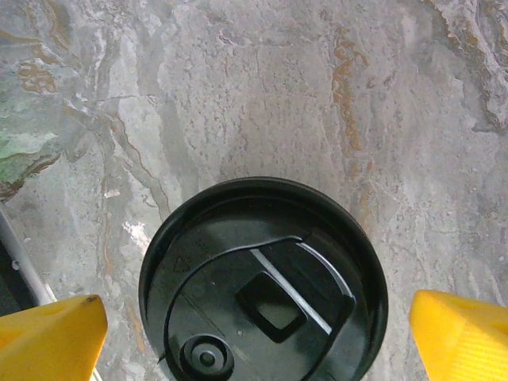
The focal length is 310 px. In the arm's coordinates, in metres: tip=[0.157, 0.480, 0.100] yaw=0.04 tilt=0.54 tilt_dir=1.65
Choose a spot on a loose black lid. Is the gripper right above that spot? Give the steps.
Loose black lid: at (262, 290)
Going straight down, the gripper lands at: (258, 305)
Error right in the image ≈ 0.001 m
Error up in the image ≈ 0.005 m
Image right, in the arm's axes = (cos(yaw), sin(yaw)) = (cos(0.04), sin(0.04)) = (0.999, 0.040)
Image up, in the arm's axes = (-sin(yaw), cos(yaw)) = (-0.040, 0.999)
Move = error right × image right + error up × image up = 0.001 × (0.999, 0.040) + 0.005 × (-0.040, 0.999) = (0.001, 0.005) m
Target = tip + move = (0.157, 0.480) + (0.001, 0.005) = (0.158, 0.485) m
Length of the move = √(0.001² + 0.005²) = 0.005 m
Lined up (within 0.02 m)? 0.005 < 0.02, so yes
